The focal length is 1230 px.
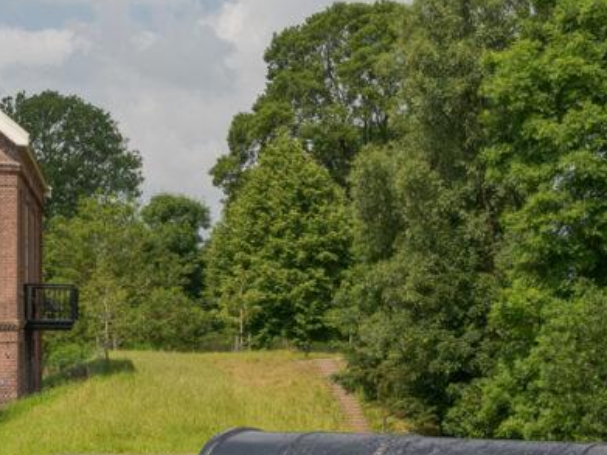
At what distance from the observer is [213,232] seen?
170ft

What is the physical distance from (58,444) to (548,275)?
10813 mm

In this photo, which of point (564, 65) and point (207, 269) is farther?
point (207, 269)

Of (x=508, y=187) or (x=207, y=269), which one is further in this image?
(x=207, y=269)

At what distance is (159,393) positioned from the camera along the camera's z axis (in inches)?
897

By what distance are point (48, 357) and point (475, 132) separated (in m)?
15.2

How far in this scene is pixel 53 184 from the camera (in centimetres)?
7863

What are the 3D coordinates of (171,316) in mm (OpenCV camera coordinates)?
(-4426, 2978, 41349)

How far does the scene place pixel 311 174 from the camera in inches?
1741

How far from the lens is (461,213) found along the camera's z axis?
2859 cm

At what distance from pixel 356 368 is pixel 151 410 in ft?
25.2

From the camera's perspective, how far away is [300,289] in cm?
4240

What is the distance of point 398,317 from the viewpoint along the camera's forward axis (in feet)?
89.2

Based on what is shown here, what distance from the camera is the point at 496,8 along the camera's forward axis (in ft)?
93.4

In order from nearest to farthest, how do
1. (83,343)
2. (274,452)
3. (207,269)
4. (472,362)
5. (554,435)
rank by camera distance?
(274,452)
(554,435)
(472,362)
(83,343)
(207,269)

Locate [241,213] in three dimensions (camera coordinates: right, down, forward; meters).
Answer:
(-2.17, -0.46, 43.48)

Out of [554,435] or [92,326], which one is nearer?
[554,435]

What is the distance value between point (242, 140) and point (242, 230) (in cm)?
1069

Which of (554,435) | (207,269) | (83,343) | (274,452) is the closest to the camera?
(274,452)

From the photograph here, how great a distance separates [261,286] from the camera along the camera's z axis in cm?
4233

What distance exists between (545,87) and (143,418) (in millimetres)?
10396

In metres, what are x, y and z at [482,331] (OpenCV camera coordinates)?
(3.93, 2.29, 27.06)

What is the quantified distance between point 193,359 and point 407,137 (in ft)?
25.7
